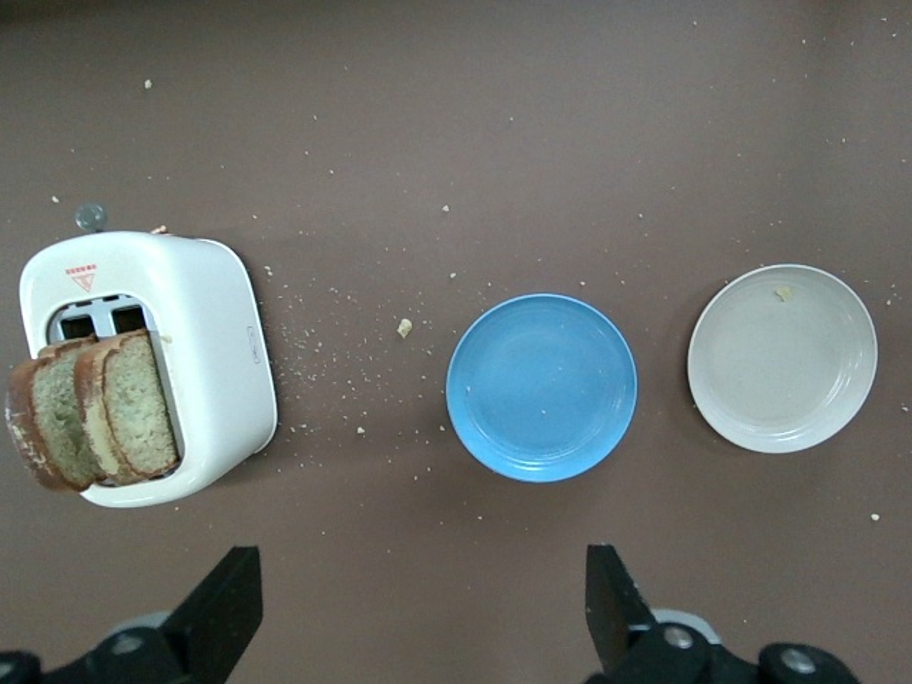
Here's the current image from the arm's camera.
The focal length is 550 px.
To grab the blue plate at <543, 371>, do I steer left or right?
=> right
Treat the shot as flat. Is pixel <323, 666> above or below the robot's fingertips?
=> below
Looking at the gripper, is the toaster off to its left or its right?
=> left
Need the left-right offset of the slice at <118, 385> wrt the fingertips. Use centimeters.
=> left: 23.0
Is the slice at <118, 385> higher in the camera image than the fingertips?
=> yes
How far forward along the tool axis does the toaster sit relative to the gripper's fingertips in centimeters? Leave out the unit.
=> 26.7
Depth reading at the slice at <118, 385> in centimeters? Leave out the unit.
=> 38.5
